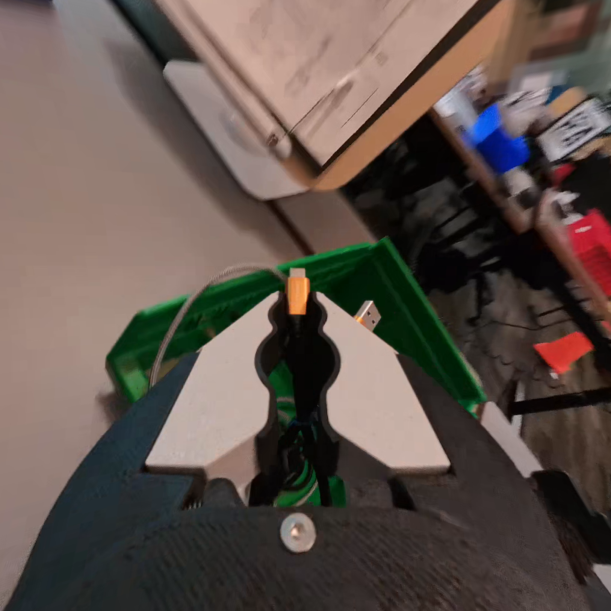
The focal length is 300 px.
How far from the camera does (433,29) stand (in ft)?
0.921

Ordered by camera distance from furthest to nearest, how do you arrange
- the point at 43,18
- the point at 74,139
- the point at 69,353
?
the point at 43,18, the point at 74,139, the point at 69,353

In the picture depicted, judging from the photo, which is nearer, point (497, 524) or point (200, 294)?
point (497, 524)

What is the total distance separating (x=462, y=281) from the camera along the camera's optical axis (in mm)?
1962

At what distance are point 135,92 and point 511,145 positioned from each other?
59.28 inches

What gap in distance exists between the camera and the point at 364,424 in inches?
2.79

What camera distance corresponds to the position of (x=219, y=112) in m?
0.442

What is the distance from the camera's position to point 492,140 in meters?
1.359

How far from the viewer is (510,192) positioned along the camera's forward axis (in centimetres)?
134.8

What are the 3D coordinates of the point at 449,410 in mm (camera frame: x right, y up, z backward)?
(36, -27, -76)

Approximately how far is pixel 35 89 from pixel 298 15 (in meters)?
0.260

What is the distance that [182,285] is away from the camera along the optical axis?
0.971 ft

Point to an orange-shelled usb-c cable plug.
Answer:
(297, 294)

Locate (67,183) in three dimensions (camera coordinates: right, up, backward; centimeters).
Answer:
(-21.7, 10.9, -27.6)

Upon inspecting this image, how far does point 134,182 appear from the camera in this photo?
1.038 ft

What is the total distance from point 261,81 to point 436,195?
114.56 inches

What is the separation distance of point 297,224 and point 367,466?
0.403 metres

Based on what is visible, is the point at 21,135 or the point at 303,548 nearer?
the point at 303,548
